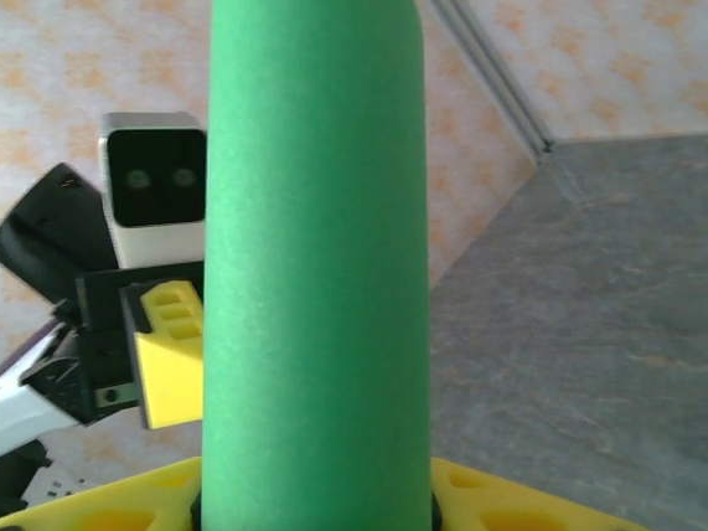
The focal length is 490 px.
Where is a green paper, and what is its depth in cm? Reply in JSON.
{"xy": [315, 501], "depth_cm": 6.0}
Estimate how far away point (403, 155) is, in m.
0.068
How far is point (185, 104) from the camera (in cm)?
69.6
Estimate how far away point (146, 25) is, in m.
0.659
